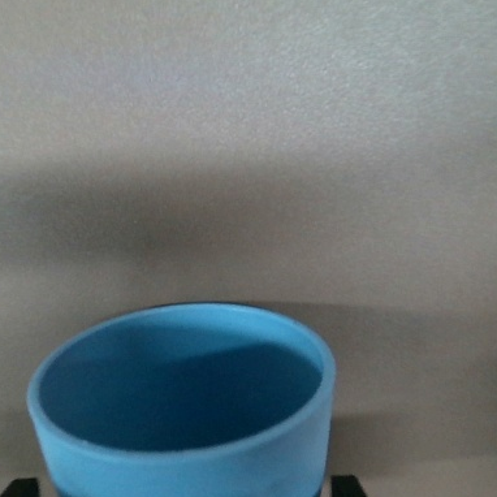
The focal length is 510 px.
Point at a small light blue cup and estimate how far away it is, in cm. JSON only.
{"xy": [181, 415], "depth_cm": 17.4}
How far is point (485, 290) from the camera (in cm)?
15.8
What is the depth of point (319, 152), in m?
0.147
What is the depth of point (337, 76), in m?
0.140
